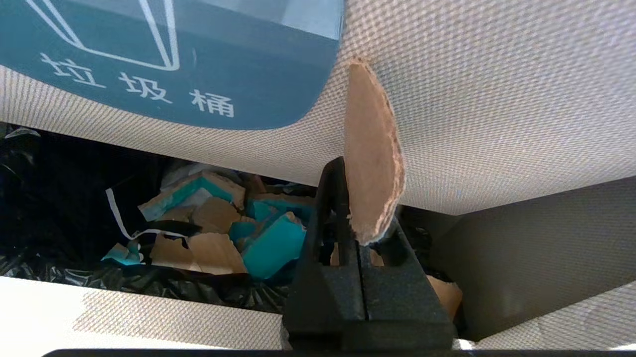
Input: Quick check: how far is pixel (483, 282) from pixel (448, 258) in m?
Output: I'd say 0.043 metres.
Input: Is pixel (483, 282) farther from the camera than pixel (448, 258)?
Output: No.
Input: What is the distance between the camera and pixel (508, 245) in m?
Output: About 0.205 metres.
